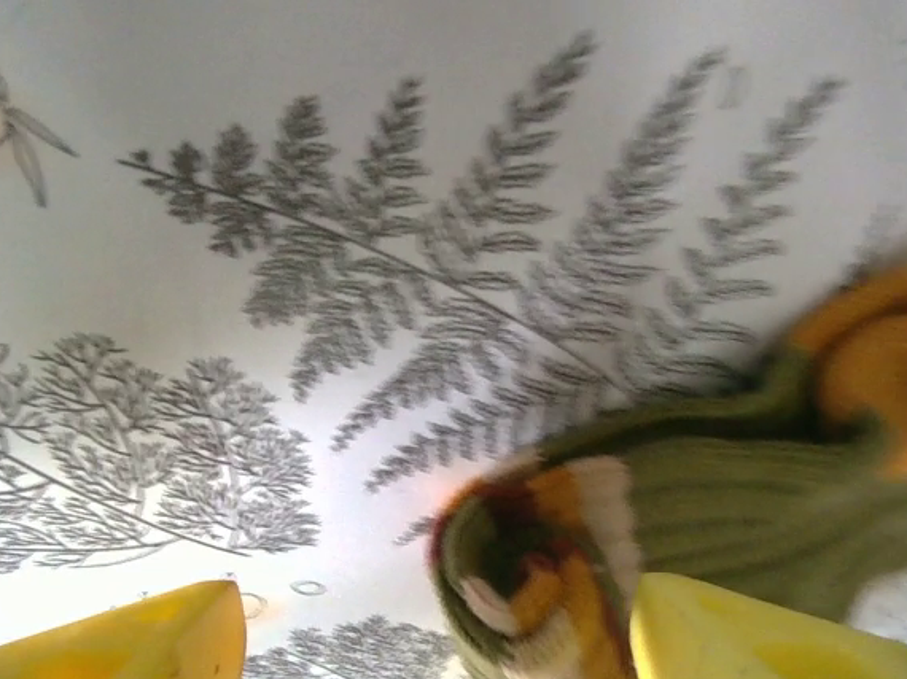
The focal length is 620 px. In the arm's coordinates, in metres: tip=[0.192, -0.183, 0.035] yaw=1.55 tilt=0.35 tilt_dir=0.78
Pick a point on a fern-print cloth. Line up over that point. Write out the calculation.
Fern-print cloth: pixel (268, 266)
Spot straight below the gripper: (400, 484)
Error right in the image ≈ -0.015 m
Error up in the image ≈ 0.047 m
Image right, in the arm's axes = (cos(yaw), sin(yaw)) = (cos(1.55), sin(1.55)) = (0.021, 1.000)
Image up, in the arm's axes = (-sin(yaw), cos(yaw)) = (-1.000, 0.021)
Move = error right * image right + error up * image up = -0.015 * (0.021, 1.000) + 0.047 * (-1.000, 0.021) = (-0.047, -0.014) m
New position = tip + move = (0.192, -0.183) + (-0.047, -0.014) = (0.145, -0.197) m
Distance to move = sqrt((-0.047)^2 + (-0.014)^2) = 0.049 m
Lined up already (within 0.02 m)? 0.049 >= 0.02, so no
